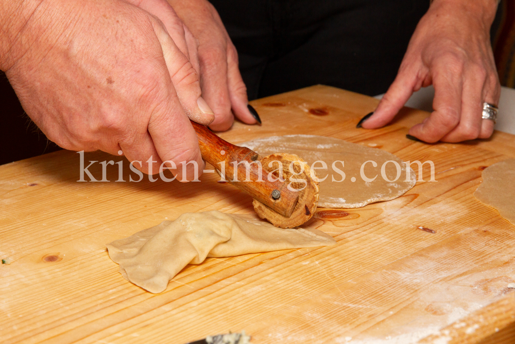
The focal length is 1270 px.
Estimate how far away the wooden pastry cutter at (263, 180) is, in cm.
79.7
